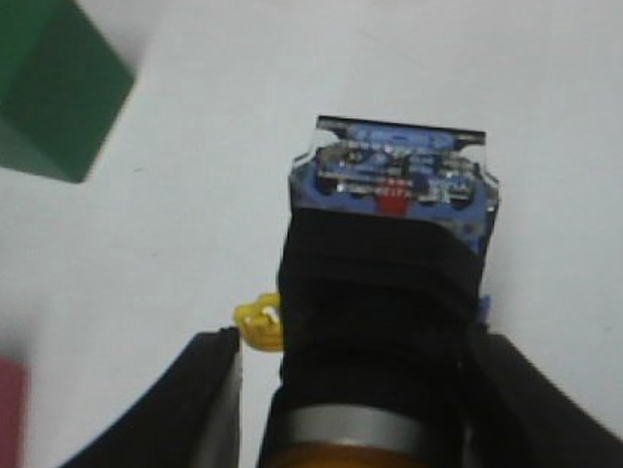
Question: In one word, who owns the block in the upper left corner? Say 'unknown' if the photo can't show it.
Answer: Unknown

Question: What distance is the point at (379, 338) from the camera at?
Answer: 10.7 cm.

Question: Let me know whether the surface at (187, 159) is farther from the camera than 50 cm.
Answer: No.

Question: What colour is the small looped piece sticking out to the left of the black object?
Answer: Bright yellow

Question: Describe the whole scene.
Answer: A dark gripper reaches in from the bottom over a pale surface, with a black, blocky object in the middle and a blue, patterned piece with a small red patch beyond it. A small yellow looped piece sticks out to the left of the black object. A green block sits in the upper left corner, and part of something red shows at the lower left edge.

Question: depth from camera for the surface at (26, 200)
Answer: About 27.8 cm.

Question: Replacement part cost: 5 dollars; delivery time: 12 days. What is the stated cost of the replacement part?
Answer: The replacement part costs 5 dollars.

